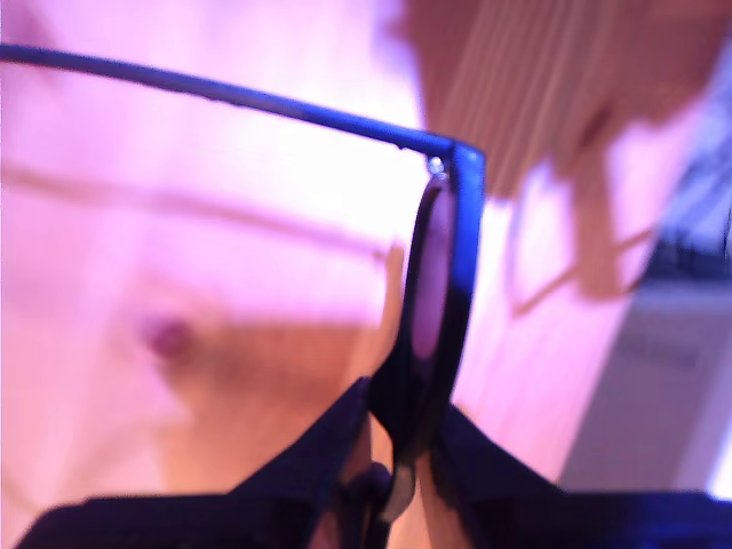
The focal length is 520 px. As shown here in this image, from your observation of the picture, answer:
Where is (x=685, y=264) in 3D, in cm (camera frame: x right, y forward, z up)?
(11.0, 18.4, 0.6)

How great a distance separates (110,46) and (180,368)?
4.35 inches

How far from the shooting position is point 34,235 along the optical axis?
0.177 m

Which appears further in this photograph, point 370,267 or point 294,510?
point 370,267

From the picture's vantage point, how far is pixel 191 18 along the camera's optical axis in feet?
0.560

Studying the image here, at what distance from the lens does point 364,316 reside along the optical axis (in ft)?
0.600

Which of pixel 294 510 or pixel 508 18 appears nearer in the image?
pixel 294 510

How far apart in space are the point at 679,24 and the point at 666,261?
0.080 m

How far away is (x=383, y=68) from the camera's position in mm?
174

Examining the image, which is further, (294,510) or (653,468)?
(653,468)

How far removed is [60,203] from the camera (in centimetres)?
17.6

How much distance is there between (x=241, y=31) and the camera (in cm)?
17.1

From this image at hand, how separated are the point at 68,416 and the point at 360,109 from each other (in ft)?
0.488

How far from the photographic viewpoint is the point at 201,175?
176mm

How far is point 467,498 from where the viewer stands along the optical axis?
0.257 feet

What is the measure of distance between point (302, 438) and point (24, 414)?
0.140 metres

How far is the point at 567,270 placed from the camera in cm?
18.3

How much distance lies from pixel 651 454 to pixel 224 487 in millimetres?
156

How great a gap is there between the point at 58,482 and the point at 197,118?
0.138 metres

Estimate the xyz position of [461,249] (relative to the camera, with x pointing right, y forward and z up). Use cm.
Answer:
(1.3, 7.8, 0.5)

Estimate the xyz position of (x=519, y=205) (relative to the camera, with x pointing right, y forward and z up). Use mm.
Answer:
(51, 180, 26)
